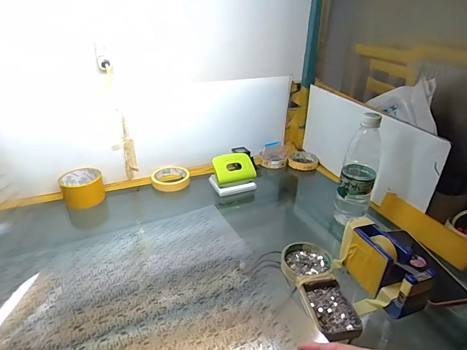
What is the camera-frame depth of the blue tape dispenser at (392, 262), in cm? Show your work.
Opposite edges: (362, 217), (361, 315)
Physical size parallel to the image plane ≈ 14.9 cm
Size in the image = √((362 - 361)² + (315 - 217)²) = 98 px
Focal length ≈ 300 px
Distance = focal length · physical size / size in the image = 300 · 14.9 / 98 = 45.6 cm
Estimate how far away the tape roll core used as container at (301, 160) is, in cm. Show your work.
Opposite edges: (287, 160), (318, 160)
Physical size parallel to the image plane ≈ 9.1 cm
Size in the image = 318 - 287 = 31 px
Distance = focal length · physical size / size in the image = 300 · 9.1 / 31 = 88.1 cm
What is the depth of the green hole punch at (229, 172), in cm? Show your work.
Opposite edges: (209, 176), (256, 176)
Physical size parallel to the image plane ≈ 11.4 cm
Size in the image = 256 - 209 = 47 px
Distance = focal length · physical size / size in the image = 300 · 11.4 / 47 = 72.8 cm
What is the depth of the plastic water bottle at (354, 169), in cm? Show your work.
Opposite edges: (375, 113), (344, 225)
Physical size parallel to the image plane ≈ 22.8 cm
Size in the image = √((375 - 344)² + (225 - 113)²) = 116 px
Distance = focal length · physical size / size in the image = 300 · 22.8 / 116 = 59.0 cm
